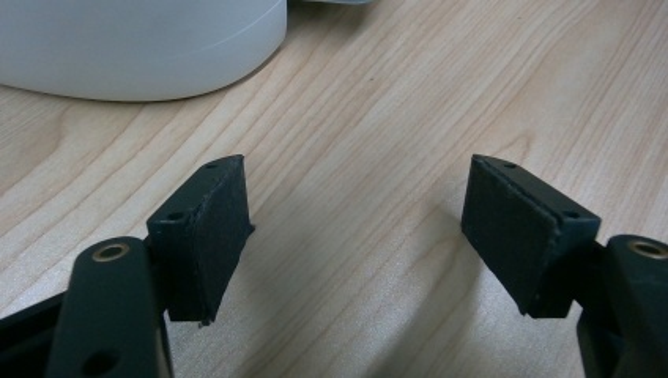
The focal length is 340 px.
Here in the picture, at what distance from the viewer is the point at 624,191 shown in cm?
11.3

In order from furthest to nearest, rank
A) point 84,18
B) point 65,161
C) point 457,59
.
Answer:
point 457,59
point 65,161
point 84,18

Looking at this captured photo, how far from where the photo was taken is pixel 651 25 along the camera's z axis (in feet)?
0.483

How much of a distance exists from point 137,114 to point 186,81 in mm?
24

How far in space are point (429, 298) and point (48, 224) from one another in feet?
0.387

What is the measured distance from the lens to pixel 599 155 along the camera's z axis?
4.67 inches

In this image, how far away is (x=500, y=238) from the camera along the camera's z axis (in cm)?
7.9

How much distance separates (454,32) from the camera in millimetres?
144

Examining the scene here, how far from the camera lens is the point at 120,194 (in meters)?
0.110

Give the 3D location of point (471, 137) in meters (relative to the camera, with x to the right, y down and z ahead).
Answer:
(0.049, -0.018, 0.121)

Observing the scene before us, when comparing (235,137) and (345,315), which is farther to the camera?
(235,137)

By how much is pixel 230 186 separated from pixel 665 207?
5.34 inches

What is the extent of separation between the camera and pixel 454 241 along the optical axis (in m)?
0.105

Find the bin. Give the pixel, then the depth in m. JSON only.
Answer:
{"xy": [141, 48], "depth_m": 0.101}

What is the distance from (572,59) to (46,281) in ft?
0.661

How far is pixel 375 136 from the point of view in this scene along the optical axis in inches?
4.76

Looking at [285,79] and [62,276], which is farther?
[285,79]

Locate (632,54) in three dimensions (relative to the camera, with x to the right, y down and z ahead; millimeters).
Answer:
(123, -56, 140)
